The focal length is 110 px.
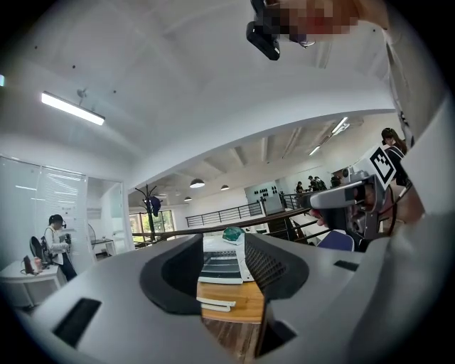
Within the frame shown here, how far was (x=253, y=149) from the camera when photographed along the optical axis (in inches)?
204.97

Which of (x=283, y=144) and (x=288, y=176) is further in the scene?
(x=288, y=176)

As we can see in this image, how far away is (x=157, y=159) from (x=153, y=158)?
16.6 cm

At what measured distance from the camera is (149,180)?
2.035 metres

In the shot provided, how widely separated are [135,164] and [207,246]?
289.2 centimetres

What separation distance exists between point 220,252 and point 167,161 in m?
1.778

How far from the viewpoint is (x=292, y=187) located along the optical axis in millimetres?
6109

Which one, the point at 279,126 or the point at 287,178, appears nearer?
the point at 279,126

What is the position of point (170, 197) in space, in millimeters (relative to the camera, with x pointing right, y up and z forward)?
(-3102, -852, 5446)

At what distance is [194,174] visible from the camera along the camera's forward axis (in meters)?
5.897

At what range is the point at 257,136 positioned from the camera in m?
1.477

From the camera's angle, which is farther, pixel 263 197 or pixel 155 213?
pixel 263 197

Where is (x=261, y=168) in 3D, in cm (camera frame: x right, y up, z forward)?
(225.4, 92.5, 665.6)

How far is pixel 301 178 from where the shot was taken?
19.553 feet

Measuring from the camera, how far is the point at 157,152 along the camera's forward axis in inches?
78.60

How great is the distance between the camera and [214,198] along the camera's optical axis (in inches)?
291.51

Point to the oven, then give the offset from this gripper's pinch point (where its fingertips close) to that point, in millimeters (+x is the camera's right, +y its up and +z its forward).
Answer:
(221,263), offset (-50, -573, 602)

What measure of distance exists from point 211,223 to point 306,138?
310.49 inches
